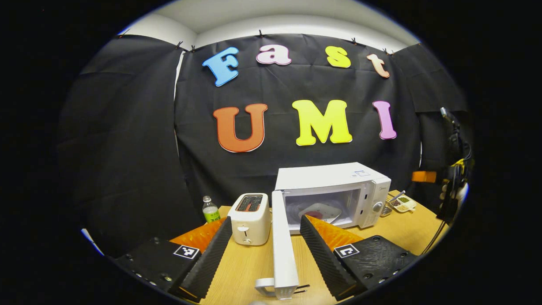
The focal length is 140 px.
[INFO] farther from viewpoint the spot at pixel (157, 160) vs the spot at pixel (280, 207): The spot at pixel (157, 160).
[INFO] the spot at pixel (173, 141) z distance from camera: 25 inches.
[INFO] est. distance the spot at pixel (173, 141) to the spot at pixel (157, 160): 6 inches.
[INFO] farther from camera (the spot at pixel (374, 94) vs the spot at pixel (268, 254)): The spot at pixel (374, 94).
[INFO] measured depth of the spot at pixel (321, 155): 29 inches.
